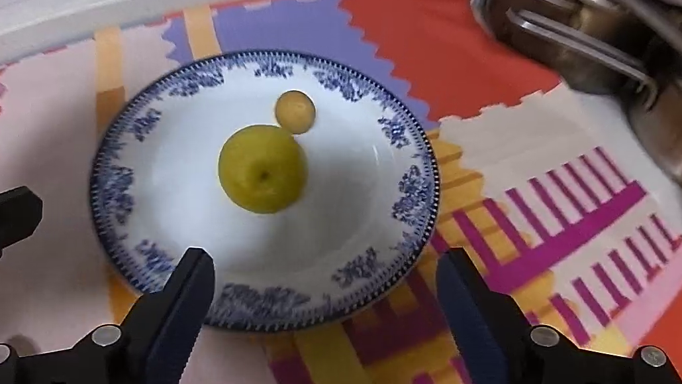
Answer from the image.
Which would take fewer copies to span the length of a table: the big yellow-green fruit at pixel column 261, row 168 or the plate at pixel column 310, row 263?
Answer:
the plate
After setting the jaws for the big yellow-green fruit at pixel column 261, row 168 and then reaching for the plate at pixel column 310, row 263, is the jaw gap too narrow or too wide?
Answer:
too narrow
